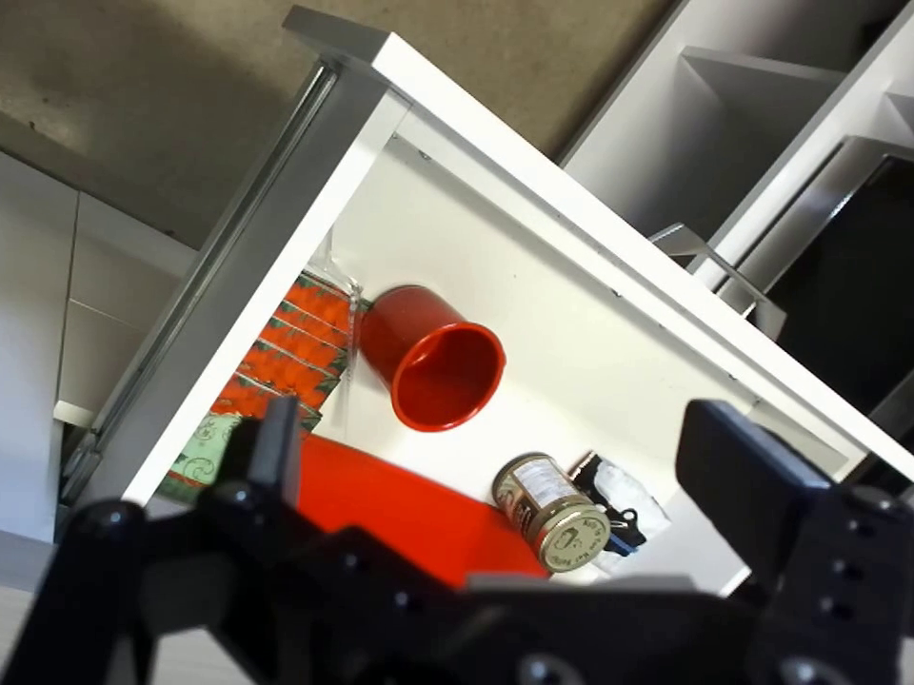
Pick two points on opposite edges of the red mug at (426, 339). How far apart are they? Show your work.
Real size ~ 11.9 cm
Opposite edges: (398, 287), (469, 417)
Apparent size = sqrt((469 - 398)**2 + (417 - 287)**2) = 148 px
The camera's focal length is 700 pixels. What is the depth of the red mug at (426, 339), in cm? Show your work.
Depth = focal length * real size / apparent size = 700 * 11.9 / 148 = 56.3 cm
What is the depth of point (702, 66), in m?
1.324
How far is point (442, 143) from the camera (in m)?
0.367
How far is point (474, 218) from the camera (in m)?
0.541
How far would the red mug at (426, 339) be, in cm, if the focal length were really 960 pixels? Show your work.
Depth = focal length * real size / apparent size = 960 * 11.9 / 148 = 77.2 cm
